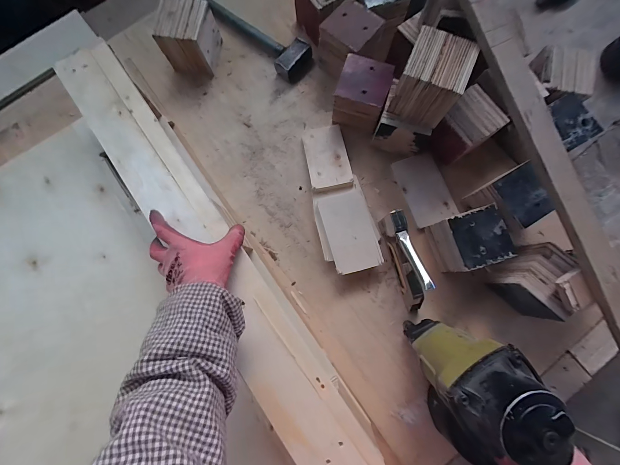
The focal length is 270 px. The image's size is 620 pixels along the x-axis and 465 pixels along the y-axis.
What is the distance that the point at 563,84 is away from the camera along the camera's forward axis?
0.49 m

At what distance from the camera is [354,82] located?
49.5 cm

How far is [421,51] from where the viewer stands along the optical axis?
0.40m

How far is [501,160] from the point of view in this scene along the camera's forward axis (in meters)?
0.55

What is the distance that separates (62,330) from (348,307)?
1.646 feet

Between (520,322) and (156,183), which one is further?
(520,322)

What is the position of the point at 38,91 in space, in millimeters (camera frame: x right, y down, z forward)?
(-581, -302, 585)

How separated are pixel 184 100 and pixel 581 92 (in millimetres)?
758

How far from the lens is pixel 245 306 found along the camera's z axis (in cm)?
36.9

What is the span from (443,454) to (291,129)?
663 millimetres

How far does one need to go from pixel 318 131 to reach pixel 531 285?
0.46m

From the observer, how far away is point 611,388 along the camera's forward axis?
100.0 cm

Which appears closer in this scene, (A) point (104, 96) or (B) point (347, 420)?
(B) point (347, 420)

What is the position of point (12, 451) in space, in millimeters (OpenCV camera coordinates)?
(-476, 351, 437)

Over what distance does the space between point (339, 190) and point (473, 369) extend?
1.114 ft

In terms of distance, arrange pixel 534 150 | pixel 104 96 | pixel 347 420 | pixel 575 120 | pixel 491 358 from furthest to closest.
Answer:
pixel 575 120 → pixel 104 96 → pixel 534 150 → pixel 347 420 → pixel 491 358

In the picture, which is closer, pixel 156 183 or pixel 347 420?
pixel 347 420

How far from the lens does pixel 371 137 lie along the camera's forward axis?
53.8 cm

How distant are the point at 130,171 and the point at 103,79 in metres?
0.17

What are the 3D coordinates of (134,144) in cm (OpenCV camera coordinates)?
(-26.7, -13.4, 41.6)

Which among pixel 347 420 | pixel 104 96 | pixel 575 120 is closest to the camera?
pixel 347 420

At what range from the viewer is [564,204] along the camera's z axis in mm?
386

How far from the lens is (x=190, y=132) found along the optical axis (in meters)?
0.57
